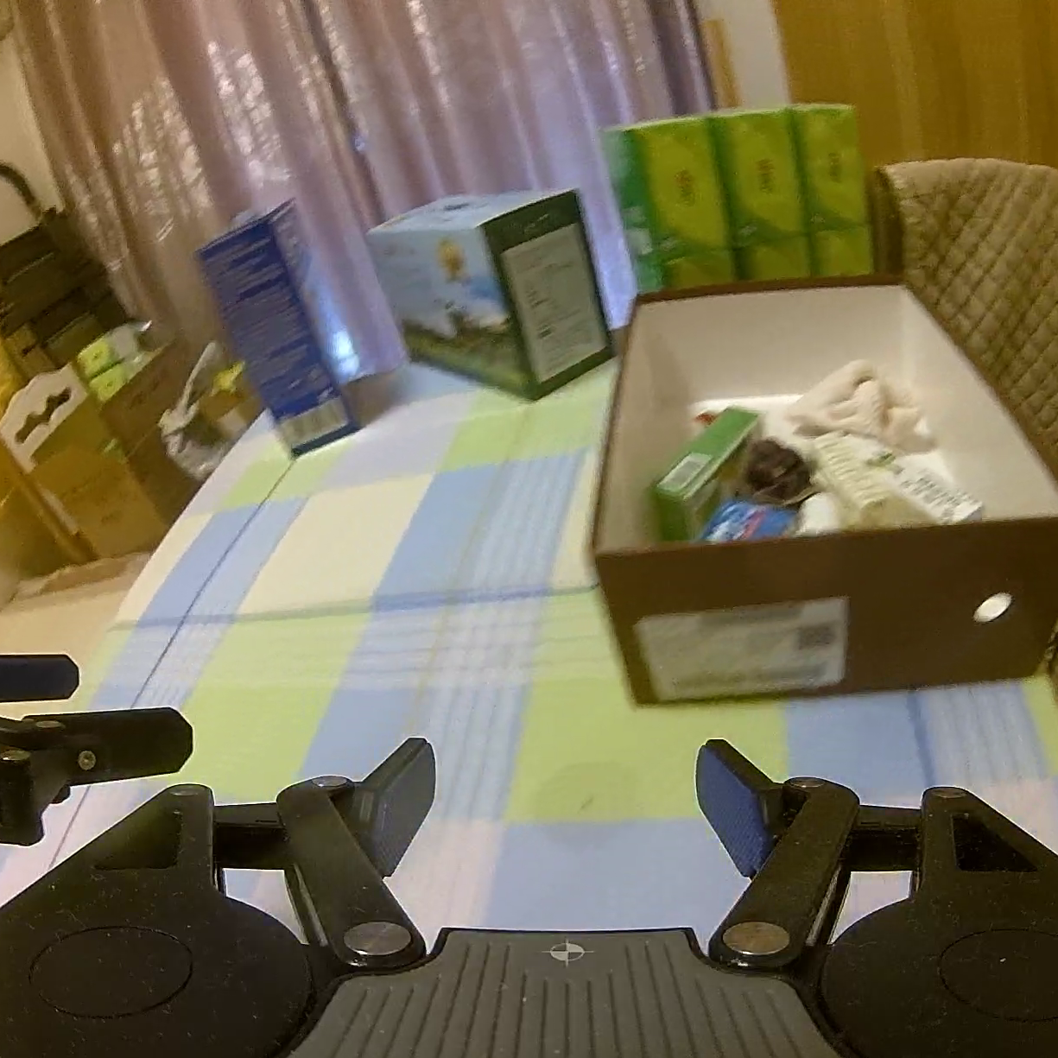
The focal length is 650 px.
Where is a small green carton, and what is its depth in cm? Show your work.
Pixel: (704, 477)
Endpoints: (682, 453), (733, 496)
Apparent size = sqrt((733 - 682)**2 + (496 - 453)**2) = 67 px
Real size ~ 4.5 cm
Depth = focal length * real size / apparent size = 650 * 4.5 / 67 = 43.7 cm
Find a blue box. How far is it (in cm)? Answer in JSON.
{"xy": [257, 270], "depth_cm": 56.3}
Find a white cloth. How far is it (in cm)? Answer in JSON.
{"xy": [862, 403], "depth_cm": 44.5}
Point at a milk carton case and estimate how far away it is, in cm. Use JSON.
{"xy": [488, 282], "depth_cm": 57.8}
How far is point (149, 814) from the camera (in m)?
0.07
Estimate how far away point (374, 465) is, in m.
0.66
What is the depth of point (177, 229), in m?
1.41
